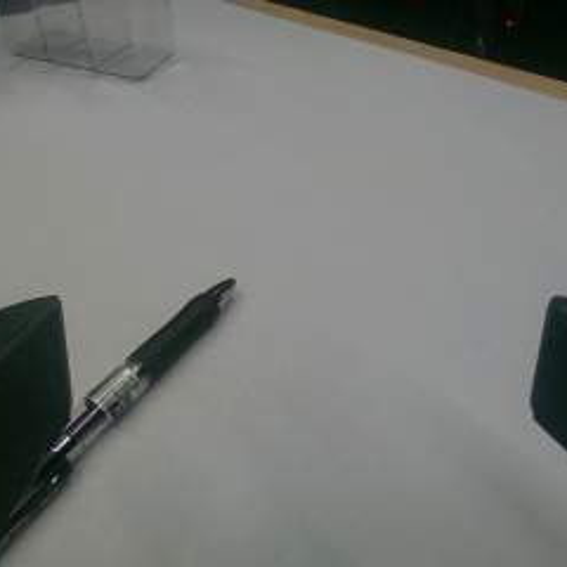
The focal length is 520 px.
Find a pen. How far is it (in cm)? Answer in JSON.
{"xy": [114, 395], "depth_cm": 16.0}
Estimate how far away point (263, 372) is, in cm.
17.6
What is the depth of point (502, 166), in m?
0.29
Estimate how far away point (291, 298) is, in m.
0.20
